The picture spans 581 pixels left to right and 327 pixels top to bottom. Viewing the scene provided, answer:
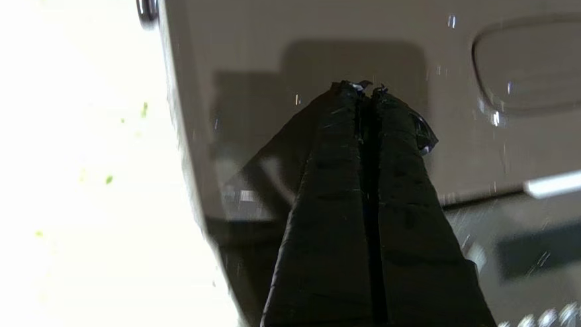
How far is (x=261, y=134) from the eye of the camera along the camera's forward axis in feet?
0.476

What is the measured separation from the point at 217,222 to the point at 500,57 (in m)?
0.118

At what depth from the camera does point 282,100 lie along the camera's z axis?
0.146 metres

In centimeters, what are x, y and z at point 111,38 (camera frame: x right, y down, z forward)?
(-13.5, -9.5, 32.8)

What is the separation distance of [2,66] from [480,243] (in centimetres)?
32.8

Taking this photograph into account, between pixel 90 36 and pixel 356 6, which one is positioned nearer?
pixel 356 6

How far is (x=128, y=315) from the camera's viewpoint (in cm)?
31.4

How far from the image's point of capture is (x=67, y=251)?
309 mm

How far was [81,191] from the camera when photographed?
0.313 meters

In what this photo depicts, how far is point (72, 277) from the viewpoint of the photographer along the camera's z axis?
0.309 metres

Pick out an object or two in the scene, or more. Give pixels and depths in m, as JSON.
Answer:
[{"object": "oblong latch button", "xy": [549, 64], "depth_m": 0.155}]

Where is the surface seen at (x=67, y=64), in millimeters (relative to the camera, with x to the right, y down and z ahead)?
(-162, -73, 319)

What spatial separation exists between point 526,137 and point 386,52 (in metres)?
0.061

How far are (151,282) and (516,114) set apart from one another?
0.867 feet

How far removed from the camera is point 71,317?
30.8cm

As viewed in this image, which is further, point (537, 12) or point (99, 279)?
point (99, 279)

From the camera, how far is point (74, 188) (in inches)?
12.26
